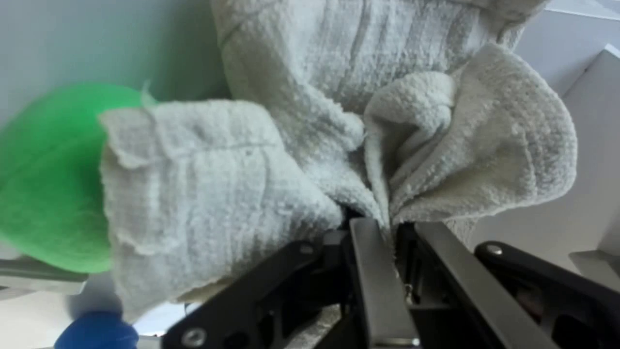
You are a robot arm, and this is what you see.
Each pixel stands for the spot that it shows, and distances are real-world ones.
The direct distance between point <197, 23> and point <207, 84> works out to 1.0 inches.
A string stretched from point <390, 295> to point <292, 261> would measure 1.3 inches.
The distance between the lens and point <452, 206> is 5.1 inches.
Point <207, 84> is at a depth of 5.5 inches.
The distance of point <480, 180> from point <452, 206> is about 0.5 inches.
